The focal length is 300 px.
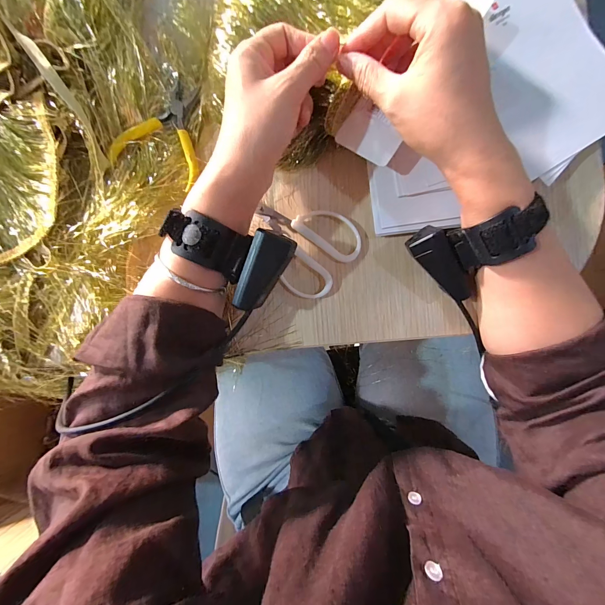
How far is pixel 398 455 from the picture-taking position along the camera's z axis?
32.0cm

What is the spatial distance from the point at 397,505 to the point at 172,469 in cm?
19.4

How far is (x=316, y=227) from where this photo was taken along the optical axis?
305 millimetres

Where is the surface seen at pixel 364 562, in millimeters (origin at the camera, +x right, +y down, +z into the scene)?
(42, 173, 199)

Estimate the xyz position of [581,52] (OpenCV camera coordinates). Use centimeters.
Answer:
(26.2, -23.4, 26.8)

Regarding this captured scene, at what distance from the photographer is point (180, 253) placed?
0.233 metres

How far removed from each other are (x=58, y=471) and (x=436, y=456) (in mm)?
319

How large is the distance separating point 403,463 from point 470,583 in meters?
0.113

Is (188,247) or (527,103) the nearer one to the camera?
(188,247)

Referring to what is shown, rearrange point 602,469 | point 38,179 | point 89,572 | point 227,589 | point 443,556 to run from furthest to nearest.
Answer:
point 38,179 → point 227,589 → point 443,556 → point 602,469 → point 89,572

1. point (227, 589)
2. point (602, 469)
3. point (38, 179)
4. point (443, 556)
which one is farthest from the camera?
point (38, 179)

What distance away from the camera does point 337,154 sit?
0.991 feet

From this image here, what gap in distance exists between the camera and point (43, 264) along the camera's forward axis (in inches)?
12.24

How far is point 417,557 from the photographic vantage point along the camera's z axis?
0.734ft

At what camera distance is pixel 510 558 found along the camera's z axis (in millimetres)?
215

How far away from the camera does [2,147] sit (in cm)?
29.5

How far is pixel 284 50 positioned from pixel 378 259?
192 millimetres

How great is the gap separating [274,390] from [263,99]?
392mm

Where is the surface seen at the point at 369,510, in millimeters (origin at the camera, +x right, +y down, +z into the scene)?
(55, 168, 242)

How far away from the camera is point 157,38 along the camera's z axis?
0.981 feet

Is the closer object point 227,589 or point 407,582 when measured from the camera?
point 407,582

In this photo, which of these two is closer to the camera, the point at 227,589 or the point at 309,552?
the point at 309,552

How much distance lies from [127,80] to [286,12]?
16.2cm
